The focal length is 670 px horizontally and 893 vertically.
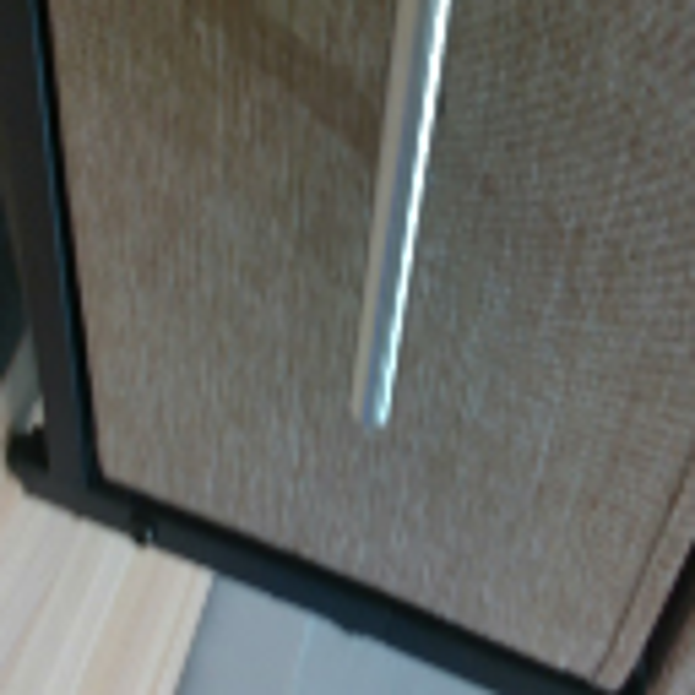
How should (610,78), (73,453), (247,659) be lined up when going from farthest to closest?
(247,659) > (73,453) > (610,78)

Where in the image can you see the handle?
[404, 219]

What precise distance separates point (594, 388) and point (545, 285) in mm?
28

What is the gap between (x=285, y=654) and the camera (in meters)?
0.628

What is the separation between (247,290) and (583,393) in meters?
0.101

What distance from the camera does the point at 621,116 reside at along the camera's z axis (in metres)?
0.157

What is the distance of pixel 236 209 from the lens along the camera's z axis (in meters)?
0.193

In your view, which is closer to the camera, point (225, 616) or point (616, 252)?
point (616, 252)

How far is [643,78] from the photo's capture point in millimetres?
152

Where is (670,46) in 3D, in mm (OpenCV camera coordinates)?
(70, -49, 148)

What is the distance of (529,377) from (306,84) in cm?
8.7

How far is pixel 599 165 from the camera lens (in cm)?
16.3

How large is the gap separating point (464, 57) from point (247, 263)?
0.255 ft

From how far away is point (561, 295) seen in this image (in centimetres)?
17.9

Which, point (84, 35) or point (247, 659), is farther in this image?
point (247, 659)

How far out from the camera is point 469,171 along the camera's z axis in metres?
0.171

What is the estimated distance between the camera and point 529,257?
0.582 ft

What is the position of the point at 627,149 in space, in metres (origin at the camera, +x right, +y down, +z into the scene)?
(0.066, -0.035, 0.159)
